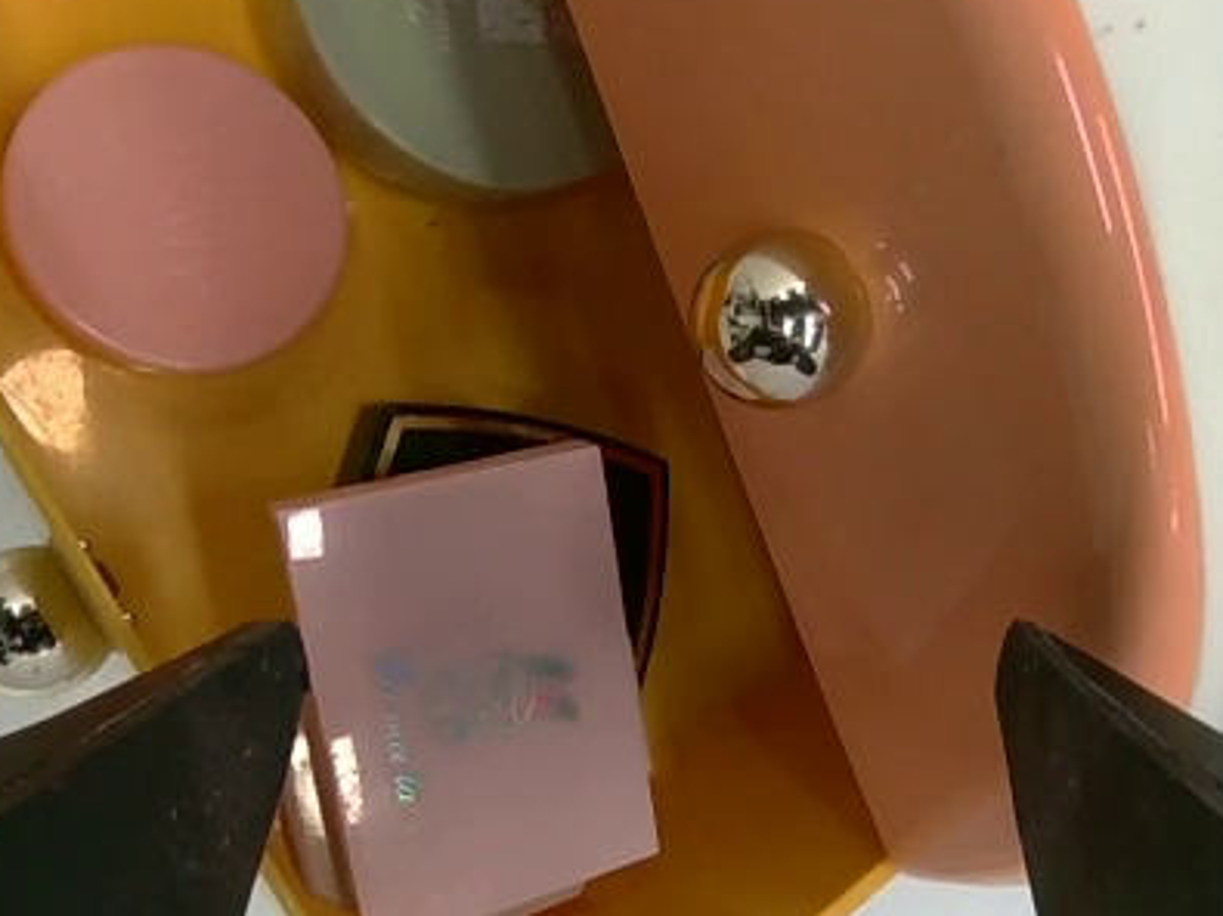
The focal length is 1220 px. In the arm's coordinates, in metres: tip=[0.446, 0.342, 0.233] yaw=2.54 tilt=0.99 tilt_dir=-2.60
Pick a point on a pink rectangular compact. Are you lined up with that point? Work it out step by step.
Pink rectangular compact: pixel (472, 694)
Spot straight below the gripper: (474, 611)
Gap right in the picture: about 0.001 m
Gap up in the picture: about -0.014 m
Picture right, in the arm's axes = (cos(yaw), sin(yaw)) = (cos(2.54), sin(2.54)) = (-0.824, 0.566)
Picture up, in the arm's axes = (-sin(yaw), cos(yaw)) = (-0.566, -0.824)
Move = gap right * picture right + gap up * picture up = 0.001 * (-0.824, 0.566) + (-0.014) * (-0.566, -0.824) = (0.007, 0.012) m
New position = tip + move = (0.446, 0.342) + (0.007, 0.012) = (0.453, 0.354) m
Length of the move = sqrt(0.007^2 + 0.012^2) = 0.014 m
Lined up (within 0.02 m)? 0.014 < 0.02, so yes
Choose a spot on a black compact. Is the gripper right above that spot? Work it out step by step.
Black compact: pixel (639, 496)
Spot straight below the gripper: (474, 611)
Gap right in the picture: about 0.049 m
Gap up in the picture: about 0.019 m
Picture right, in the arm's axes = (cos(yaw), sin(yaw)) = (cos(2.54), sin(2.54)) = (-0.824, 0.566)
Picture up, in the arm's axes = (-sin(yaw), cos(yaw)) = (-0.566, -0.824)
Move = gap right * picture right + gap up * picture up = 0.049 * (-0.824, 0.566) + 0.019 * (-0.566, -0.824) = (-0.051, 0.012) m
New position = tip + move = (0.446, 0.342) + (-0.051, 0.012) = (0.395, 0.354) m
Length of the move = sqrt((-0.051)^2 + 0.012^2) = 0.052 m
Lined up (within 0.02 m)? 0.052 >= 0.02, so no
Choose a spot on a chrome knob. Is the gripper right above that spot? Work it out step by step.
Chrome knob: pixel (781, 320)
Spot straight below the gripper: (474, 611)
Gap right in the picture: about 0.014 m
Gap up in the picture: about 0.041 m
Picture right, in the arm's axes = (cos(yaw), sin(yaw)) = (cos(2.54), sin(2.54)) = (-0.824, 0.566)
Picture up, in the arm's axes = (-sin(yaw), cos(yaw)) = (-0.566, -0.824)
Move = gap right * picture right + gap up * picture up = 0.014 * (-0.824, 0.566) + 0.041 * (-0.566, -0.824) = (-0.035, -0.026) m
New position = tip + move = (0.446, 0.342) + (-0.035, -0.026) = (0.411, 0.316) m
Length of the move = sqrt((-0.035)^2 + (-0.026)^2) = 0.044 m
Lined up (within 0.02 m)? 0.044 >= 0.02, so no
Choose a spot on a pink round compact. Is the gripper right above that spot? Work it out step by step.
Pink round compact: pixel (174, 211)
Spot straight below the gripper: (474, 611)
Gap right in the picture: about -0.040 m
Gap up in the picture: about 0.066 m
Picture right, in the arm's axes = (cos(yaw), sin(yaw)) = (cos(2.54), sin(2.54)) = (-0.824, 0.566)
Picture up, in the arm's axes = (-sin(yaw), cos(yaw)) = (-0.566, -0.824)
Move = gap right * picture right + gap up * picture up = -0.040 * (-0.824, 0.566) + 0.066 * (-0.566, -0.824) = (-0.004, -0.077) m
New position = tip + move = (0.446, 0.342) + (-0.004, -0.077) = (0.442, 0.265) m
Length of the move = sqrt((-0.004)^2 + (-0.077)^2) = 0.077 m
Lined up (within 0.02 m)? 0.077 >= 0.02, so no
